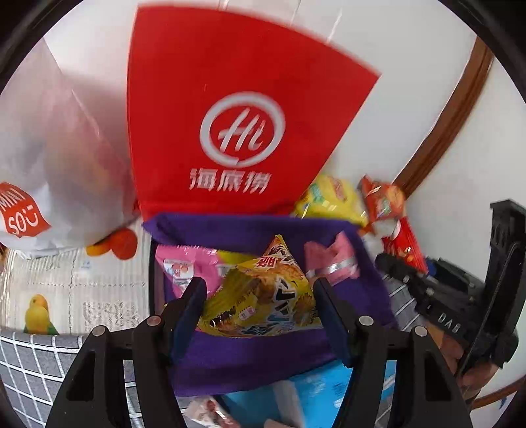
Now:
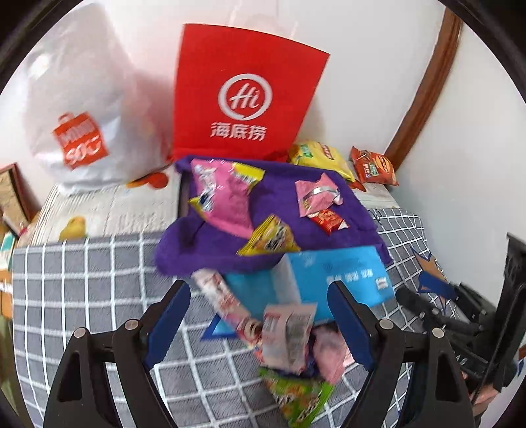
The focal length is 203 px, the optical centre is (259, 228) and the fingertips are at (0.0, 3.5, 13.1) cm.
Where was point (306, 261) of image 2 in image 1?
[315, 389]
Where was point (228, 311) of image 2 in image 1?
out of view
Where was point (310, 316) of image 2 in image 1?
out of view
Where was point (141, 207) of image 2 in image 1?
[106, 293]
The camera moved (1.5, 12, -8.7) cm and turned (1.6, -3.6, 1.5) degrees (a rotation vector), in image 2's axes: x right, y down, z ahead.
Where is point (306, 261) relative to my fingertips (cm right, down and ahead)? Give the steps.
In image 1: (315, 389)
Lens distortion: too large to triangulate
Depth by eye ≈ 22.4 cm
Right of the camera ≈ 5.3 cm
Down from the camera ≈ 3.8 cm
From the fingertips = (right, down, depth) − fingertips = (5.3, 3.8, 22.4) − (0.0, 3.5, 13.1) = (5.3, 0.3, 9.3) cm
Is that point where the fingertips would close? no
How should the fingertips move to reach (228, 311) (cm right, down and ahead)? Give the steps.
In image 1: out of view, so can't triangulate
Depth by eye ≈ 20.1 cm
Right of the camera ≈ -3.3 cm
Down from the camera ≈ 8.8 cm
From the fingertips = (right, down, depth) − fingertips = (-3.3, 8.8, 20.1) − (0.0, 3.5, 13.1) = (-3.3, 5.3, 7.0) cm
Is that point where the fingertips would close? no
